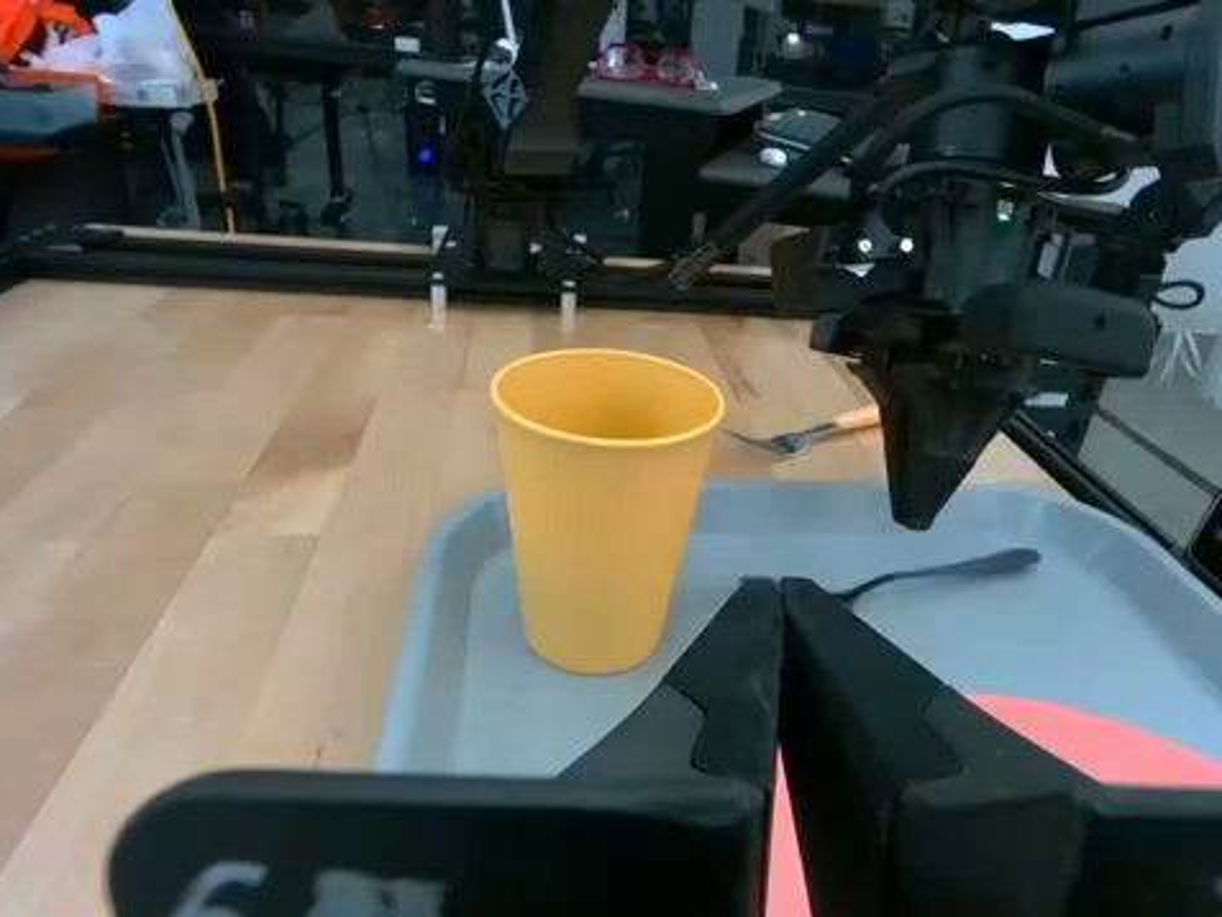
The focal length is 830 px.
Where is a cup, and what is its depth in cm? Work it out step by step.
Location: (605, 411)
Endpoints: (608, 352), (608, 672)
Apparent span = 672 - 352 = 320 px
Real span ≈ 12.4 cm
Distance from the camera = focal length × real span / apparent span = 830 × 12.4 / 320 = 32.2 cm
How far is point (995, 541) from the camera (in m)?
0.440
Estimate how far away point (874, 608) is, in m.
0.379
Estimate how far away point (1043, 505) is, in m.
0.444
